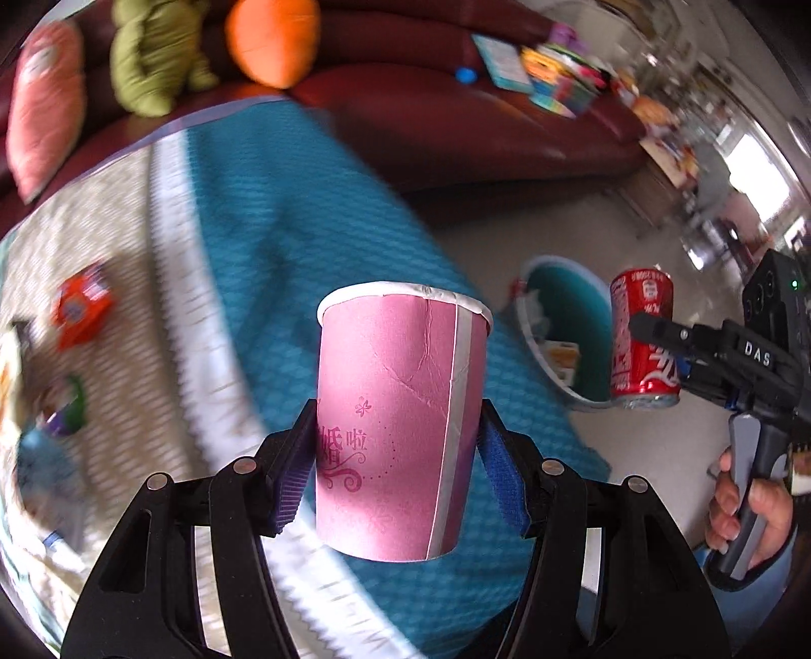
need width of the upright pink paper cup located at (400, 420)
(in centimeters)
5.3
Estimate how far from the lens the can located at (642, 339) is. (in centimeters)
14.2
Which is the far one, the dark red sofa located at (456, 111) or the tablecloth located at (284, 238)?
dark red sofa
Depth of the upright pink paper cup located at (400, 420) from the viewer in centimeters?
8.5
